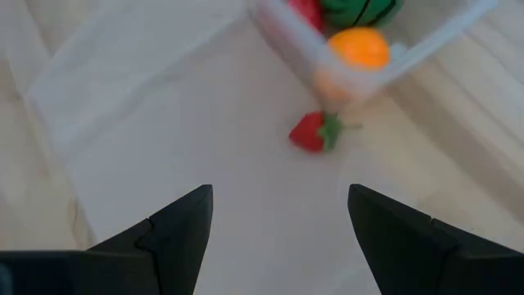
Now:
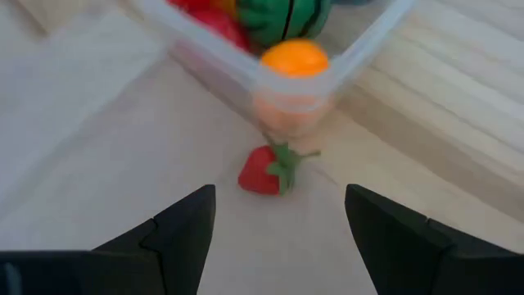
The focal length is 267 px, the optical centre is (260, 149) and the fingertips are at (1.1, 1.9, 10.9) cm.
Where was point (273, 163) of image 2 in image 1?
[322, 127]
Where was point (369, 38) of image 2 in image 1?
[439, 37]
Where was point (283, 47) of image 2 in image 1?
[352, 33]
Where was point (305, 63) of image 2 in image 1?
[368, 52]
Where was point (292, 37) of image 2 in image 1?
[363, 25]
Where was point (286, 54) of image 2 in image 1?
[353, 41]
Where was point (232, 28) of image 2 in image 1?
[312, 6]
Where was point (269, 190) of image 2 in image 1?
[314, 147]
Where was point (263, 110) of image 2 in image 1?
[321, 82]
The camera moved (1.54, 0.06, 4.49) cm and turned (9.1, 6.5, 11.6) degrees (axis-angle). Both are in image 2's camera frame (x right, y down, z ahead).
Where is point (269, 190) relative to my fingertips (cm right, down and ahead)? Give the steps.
In image 1: (314, 147)
Lens distortion: small
Without the rotation = (314, 147) rotated by (-9.1, -6.5, -11.6) degrees = (286, 181)
Disparity in x = 286 − 269 = 17 px
Pixels from centre = 286 − 260 = 26 px
Depth = (focal length × move right − pixels from centre × move ahead) ÷ disparity = (267 × 1.54 − 26 × 4.49) ÷ 17 = (411.18 − 116.74) ÷ 17 = 294.44 ÷ 17 = 17.3 cm
Right of the camera = (x − centre x) × depth ÷ focal length = (269 − 260) × 17.3 ÷ 267 = 0.6 cm
Down from the camera = (y − centre y) × depth ÷ focal length = (190 − 149) × 17.3 ÷ 267 = 2.7 cm
From the fingertips = (right, down, depth) − fingertips = (0.6, 2.7, 17.3) − (1.1, 1.9, 10.9) = (-0.5, 0.8, 6.4) cm
Between the fingers? no
